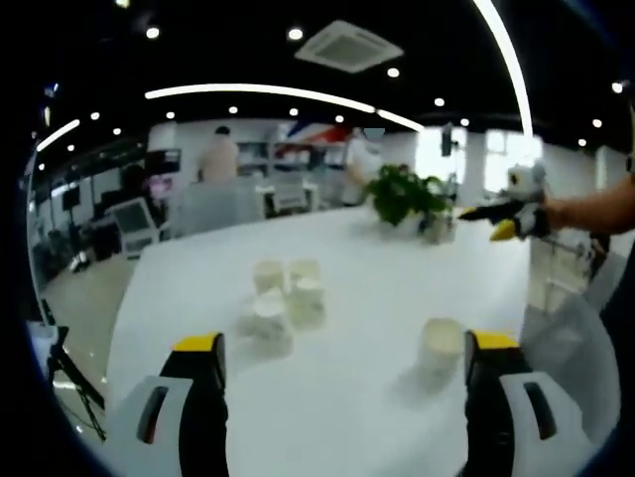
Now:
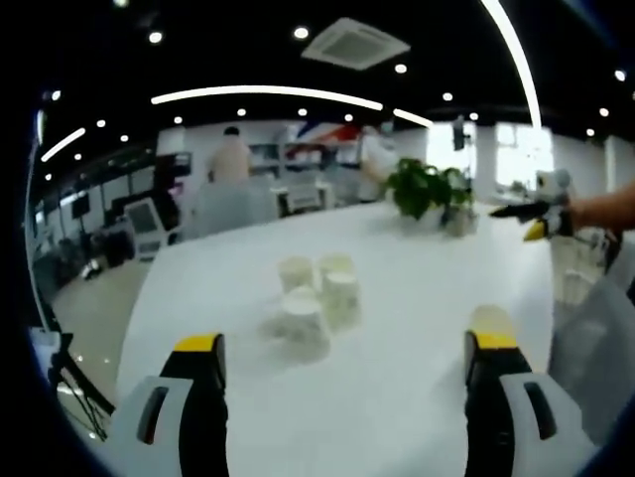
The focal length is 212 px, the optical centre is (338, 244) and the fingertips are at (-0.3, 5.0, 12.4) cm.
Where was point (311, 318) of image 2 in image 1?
[276, 320]
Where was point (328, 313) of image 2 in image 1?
[294, 315]
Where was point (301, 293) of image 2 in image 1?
[270, 296]
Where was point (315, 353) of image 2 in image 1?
[279, 352]
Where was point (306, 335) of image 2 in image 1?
[271, 336]
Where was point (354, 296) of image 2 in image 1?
[319, 301]
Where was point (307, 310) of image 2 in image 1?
[272, 313]
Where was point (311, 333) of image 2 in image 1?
[275, 334]
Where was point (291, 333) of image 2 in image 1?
[258, 333]
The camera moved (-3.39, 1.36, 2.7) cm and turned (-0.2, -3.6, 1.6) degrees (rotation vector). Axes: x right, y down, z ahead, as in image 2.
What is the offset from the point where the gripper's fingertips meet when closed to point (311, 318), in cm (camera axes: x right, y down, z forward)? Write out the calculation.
Same point in image 1: (276, 320)
Lens distortion: too large to triangulate
Depth by eye ≈ 25.6 cm
Right of the camera ≈ -3.4 cm
Down from the camera ≈ 9.3 cm
From the fingertips = (right, down, depth) - fingertips = (-3.4, 9.3, 25.6) - (-0.3, 5.0, 12.4) = (-3.1, 4.3, 13.2) cm
Between the fingers? no
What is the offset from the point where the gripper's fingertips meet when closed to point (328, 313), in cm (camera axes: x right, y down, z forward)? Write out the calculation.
Same point in image 1: (294, 315)
Lens distortion: too large to triangulate
Depth by eye ≈ 34.3 cm
Right of the camera ≈ -1.6 cm
Down from the camera ≈ 11.6 cm
From the fingertips = (right, down, depth) - fingertips = (-1.6, 11.6, 34.3) - (-0.3, 5.0, 12.4) = (-1.3, 6.6, 21.9) cm
Between the fingers? no
